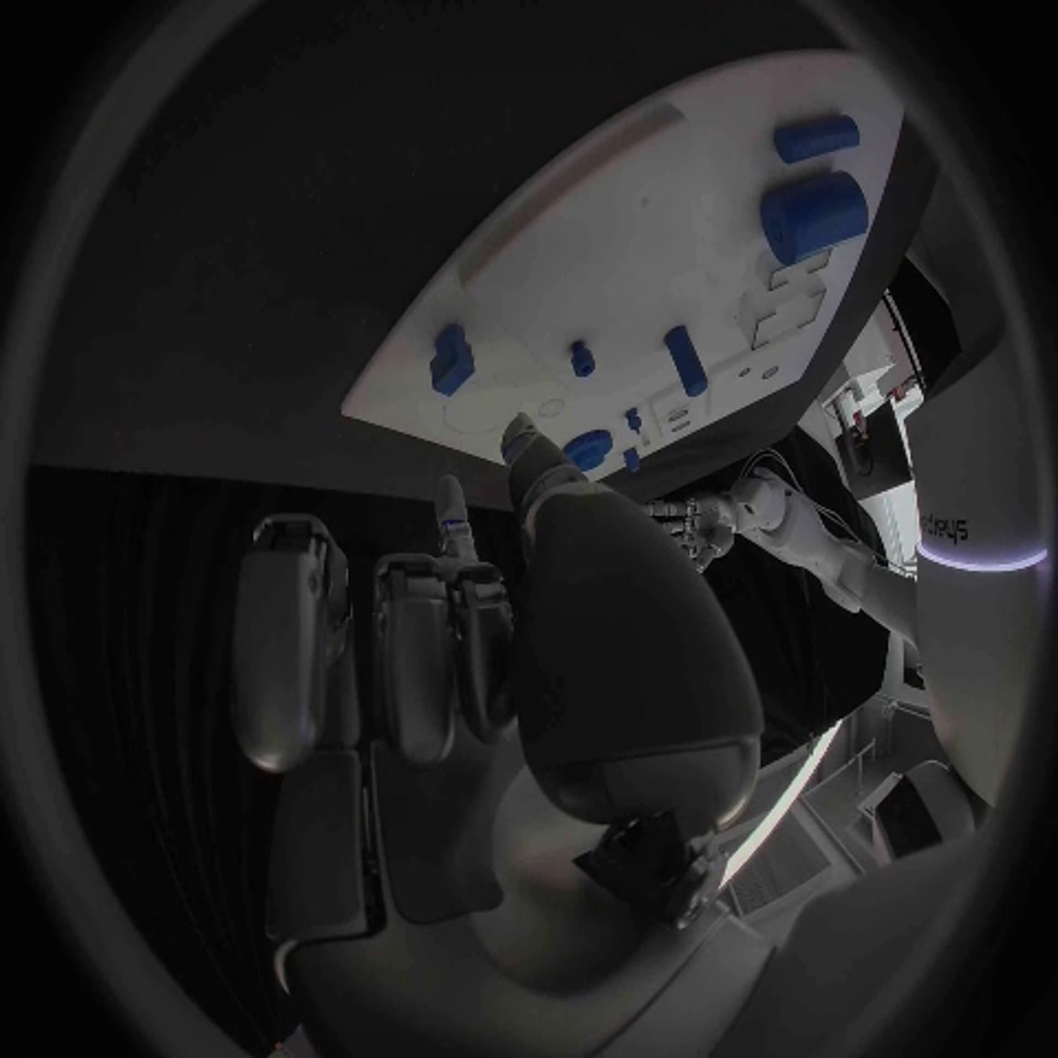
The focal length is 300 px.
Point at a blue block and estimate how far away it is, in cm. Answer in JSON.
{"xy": [452, 362], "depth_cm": 13.6}
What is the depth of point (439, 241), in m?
0.11
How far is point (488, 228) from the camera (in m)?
0.10
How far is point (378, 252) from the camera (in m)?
0.10
